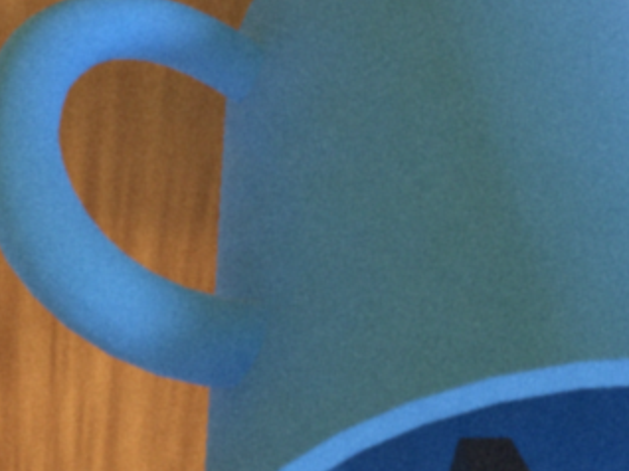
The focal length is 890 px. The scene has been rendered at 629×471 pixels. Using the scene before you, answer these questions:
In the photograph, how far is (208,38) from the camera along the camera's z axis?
142 mm

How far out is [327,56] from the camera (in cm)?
12.7

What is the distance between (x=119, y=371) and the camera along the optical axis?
0.227 metres

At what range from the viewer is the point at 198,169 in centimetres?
19.2

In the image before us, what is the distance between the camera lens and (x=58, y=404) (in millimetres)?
234

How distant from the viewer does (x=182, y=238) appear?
203mm

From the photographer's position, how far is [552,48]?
0.372 ft

